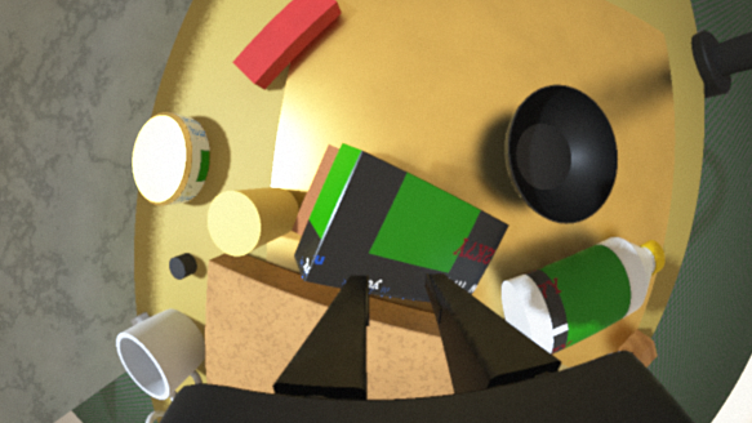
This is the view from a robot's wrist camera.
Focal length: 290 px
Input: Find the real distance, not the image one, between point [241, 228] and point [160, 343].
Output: 0.17 m.
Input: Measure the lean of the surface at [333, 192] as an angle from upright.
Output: 34 degrees.
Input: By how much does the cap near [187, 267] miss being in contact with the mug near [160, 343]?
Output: 0.05 m.
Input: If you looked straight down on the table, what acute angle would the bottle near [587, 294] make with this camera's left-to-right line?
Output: 17 degrees.
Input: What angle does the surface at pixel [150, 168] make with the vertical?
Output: 90 degrees.
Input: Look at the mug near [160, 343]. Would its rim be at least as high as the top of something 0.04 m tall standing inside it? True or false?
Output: True.
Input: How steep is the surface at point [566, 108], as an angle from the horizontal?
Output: 57 degrees.
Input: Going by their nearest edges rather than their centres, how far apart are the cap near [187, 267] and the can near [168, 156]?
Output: 0.05 m.
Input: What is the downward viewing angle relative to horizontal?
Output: 81 degrees.
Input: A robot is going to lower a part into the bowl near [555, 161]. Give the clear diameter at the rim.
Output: 0.09 m.
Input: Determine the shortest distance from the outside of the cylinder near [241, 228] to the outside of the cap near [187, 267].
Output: 0.09 m.
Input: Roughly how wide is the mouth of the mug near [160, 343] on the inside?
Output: 0.07 m.
